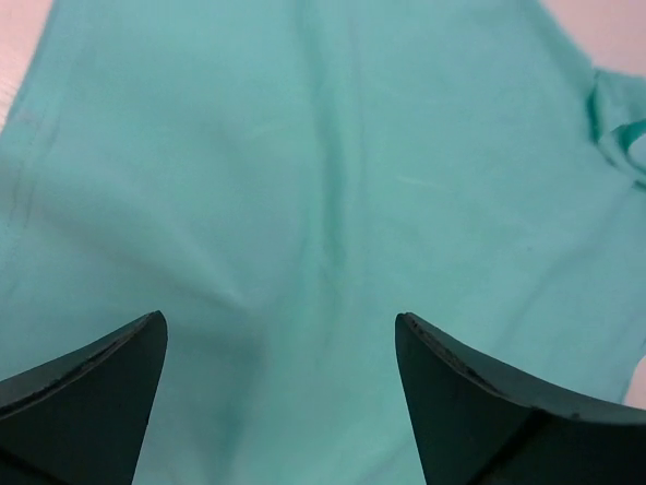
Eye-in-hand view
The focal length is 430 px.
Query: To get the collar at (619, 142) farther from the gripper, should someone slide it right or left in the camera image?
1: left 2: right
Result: 2
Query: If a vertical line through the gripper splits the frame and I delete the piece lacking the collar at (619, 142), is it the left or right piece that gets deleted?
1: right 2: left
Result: 2
